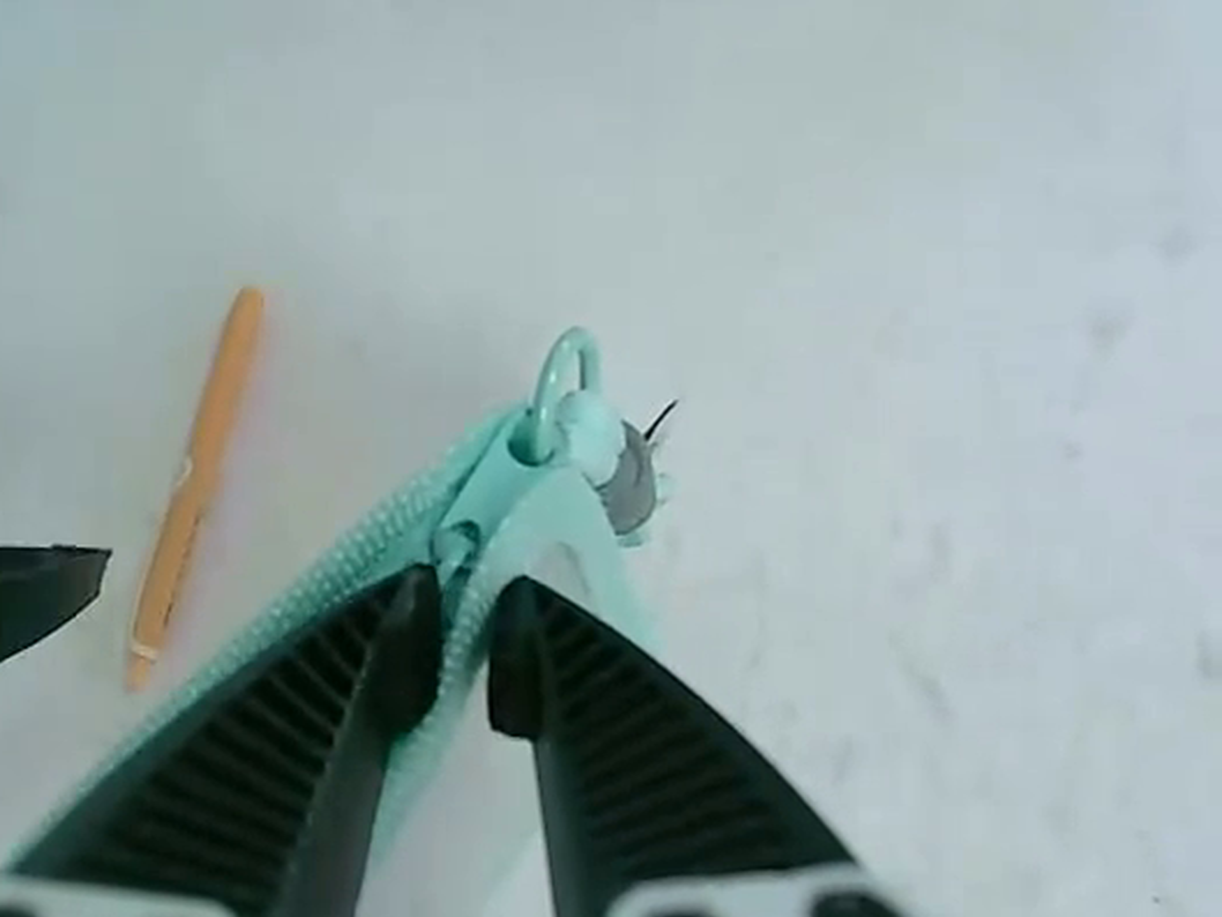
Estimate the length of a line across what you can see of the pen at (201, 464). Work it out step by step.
Actual size ≈ 13.4 cm
Endpoints: (132, 686), (256, 292)
Size in the image = √((256 − 132)² + (686 − 292)²) = 413 px
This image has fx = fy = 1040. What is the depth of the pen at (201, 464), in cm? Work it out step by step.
Depth = focal length × actual size / size in the image = 1040 × 13.4 / 413 = 33.7 cm
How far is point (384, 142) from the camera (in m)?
0.356
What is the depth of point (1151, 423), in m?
0.298
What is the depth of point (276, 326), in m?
0.349
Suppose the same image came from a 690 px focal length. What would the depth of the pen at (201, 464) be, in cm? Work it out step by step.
Depth = focal length × actual size / size in the image = 690 × 13.4 / 413 = 22.4 cm
